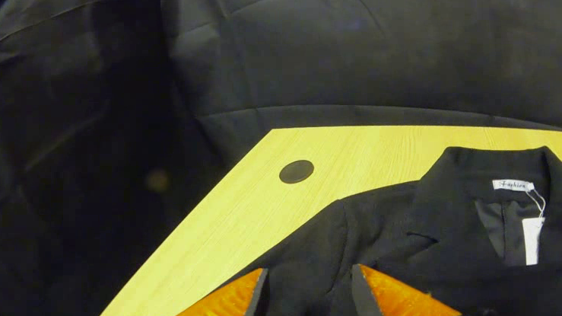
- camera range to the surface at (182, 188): 777 mm.
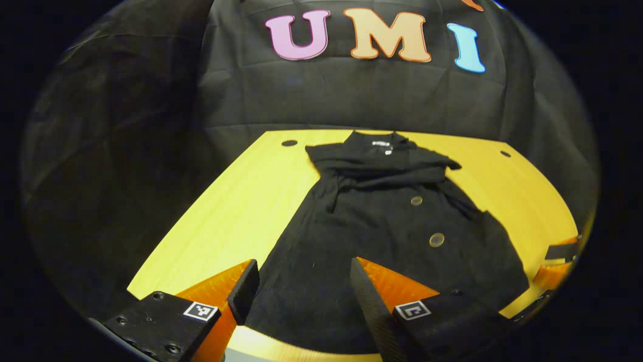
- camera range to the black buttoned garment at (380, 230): 258 mm.
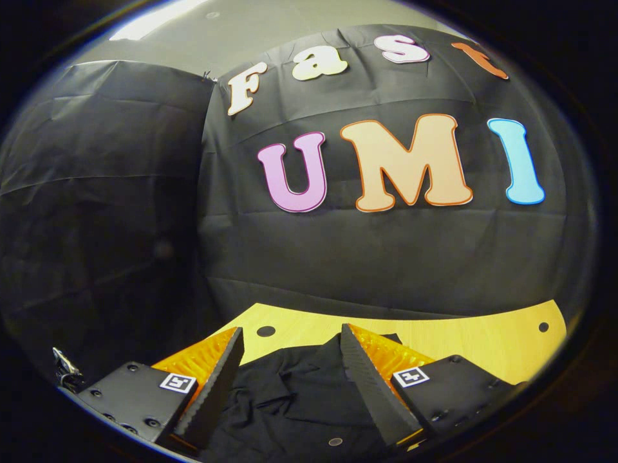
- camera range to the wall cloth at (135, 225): 639 mm.
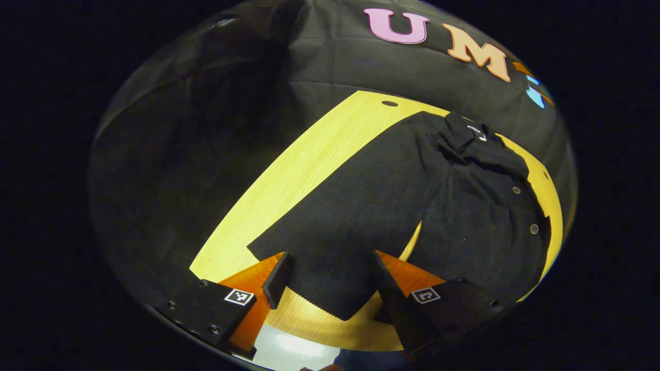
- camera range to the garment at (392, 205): 167 mm.
